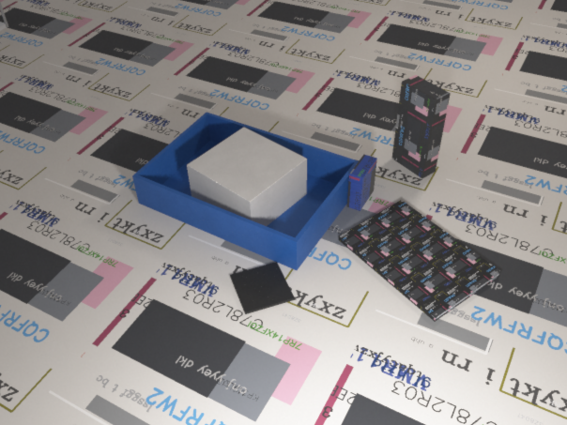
Q1. Which would the camera see as farther away: the surface at 156,82 or the tile at pixel 261,287? Tell me briefly.
A1. Farther: the surface at 156,82

Q2. For the surface at 454,305 and the surface at 239,149, whose distance to the camera is larger? Answer in a sentence.
A2. It's the surface at 239,149.

Q3. From the camera, how far is the box at pixel 420,125? Answer in a sentence.
A3. I'd say 126 cm.

Q4. Work out how far the surface at 449,11 is from the camera's viewpoint. Answer in a sentence.
A4. It's about 189 cm away.

Q5. The surface at 423,115 — depth? Answer in a sentence.
A5. I'd estimate 124 cm.

Q6. Is the gap between the camera and the surface at 254,198 smaller than 200 cm?
A6. Yes

Q7. Is the surface at 225,144 less than 200 cm out from the lens?
A7. Yes

